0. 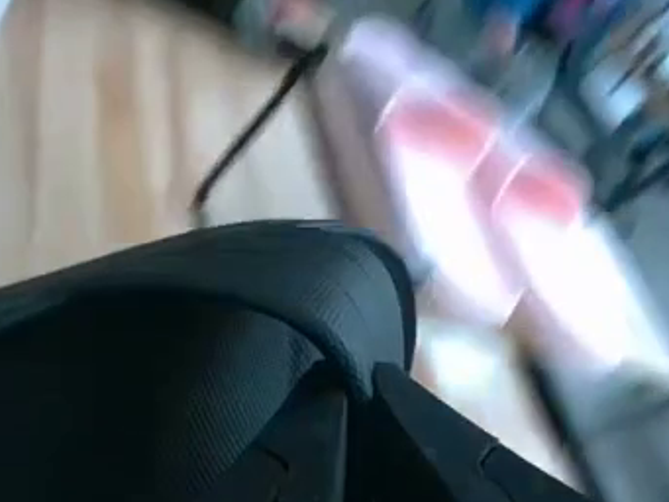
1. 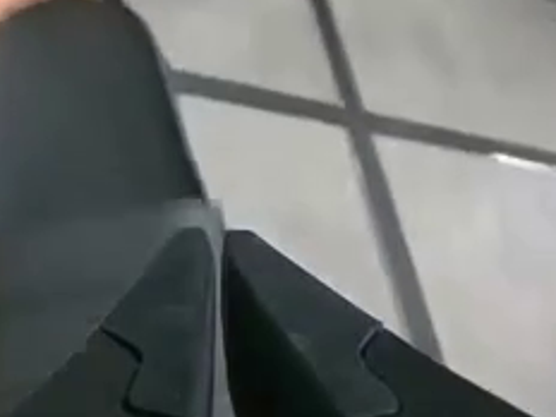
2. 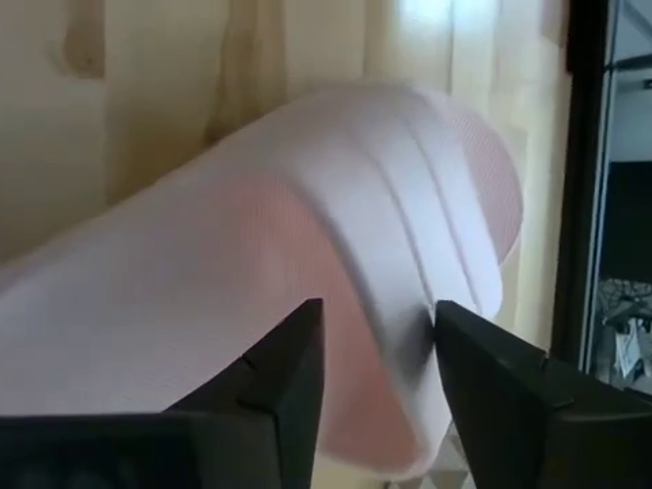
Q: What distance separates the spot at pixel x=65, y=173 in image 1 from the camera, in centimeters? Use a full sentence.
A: The spot at pixel x=65, y=173 in image 1 appears at a camera distance of 26.5cm.
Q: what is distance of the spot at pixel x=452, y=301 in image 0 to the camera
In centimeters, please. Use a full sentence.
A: In camera coordinates, the spot at pixel x=452, y=301 in image 0 has a depth of 33.9cm.
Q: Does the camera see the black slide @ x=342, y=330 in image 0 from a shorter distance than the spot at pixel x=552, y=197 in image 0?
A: Yep
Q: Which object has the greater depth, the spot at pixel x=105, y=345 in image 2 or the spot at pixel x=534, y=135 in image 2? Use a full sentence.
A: Of the spot at pixel x=105, y=345 in image 2 and the spot at pixel x=534, y=135 in image 2, the more distant from the viewpoint is the spot at pixel x=534, y=135 in image 2.
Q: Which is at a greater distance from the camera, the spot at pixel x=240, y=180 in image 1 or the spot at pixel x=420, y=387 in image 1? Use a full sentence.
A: Of the spot at pixel x=240, y=180 in image 1 and the spot at pixel x=420, y=387 in image 1, the one sitting further away is the spot at pixel x=240, y=180 in image 1.
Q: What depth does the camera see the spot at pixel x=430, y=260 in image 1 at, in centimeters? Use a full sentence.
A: The depth of the spot at pixel x=430, y=260 in image 1 is 205.0cm.
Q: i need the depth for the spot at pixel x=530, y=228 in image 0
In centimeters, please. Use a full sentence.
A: The camera is separated from the spot at pixel x=530, y=228 in image 0 by 46.3cm.
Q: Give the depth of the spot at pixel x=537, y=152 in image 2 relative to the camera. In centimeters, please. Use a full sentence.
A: Along the camera's viewing axis, the spot at pixel x=537, y=152 in image 2 is 25.7cm out.
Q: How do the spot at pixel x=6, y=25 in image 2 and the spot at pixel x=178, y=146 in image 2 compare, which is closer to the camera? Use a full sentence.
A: Out of the spot at pixel x=6, y=25 in image 2 and the spot at pixel x=178, y=146 in image 2, closest to the camera is the spot at pixel x=6, y=25 in image 2.
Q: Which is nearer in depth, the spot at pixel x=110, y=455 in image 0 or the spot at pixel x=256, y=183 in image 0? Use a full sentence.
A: Between the spot at pixel x=110, y=455 in image 0 and the spot at pixel x=256, y=183 in image 0, the lens is nearest to the spot at pixel x=110, y=455 in image 0.
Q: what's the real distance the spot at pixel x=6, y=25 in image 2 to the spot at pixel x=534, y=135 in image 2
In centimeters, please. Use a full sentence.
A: A straight line from the spot at pixel x=6, y=25 in image 2 to the spot at pixel x=534, y=135 in image 2 would be 24.8cm long.
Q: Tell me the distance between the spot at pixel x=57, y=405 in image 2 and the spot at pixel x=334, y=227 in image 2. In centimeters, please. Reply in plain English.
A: Straight-line distance, the spot at pixel x=57, y=405 in image 2 to the spot at pixel x=334, y=227 in image 2: 7.5cm.
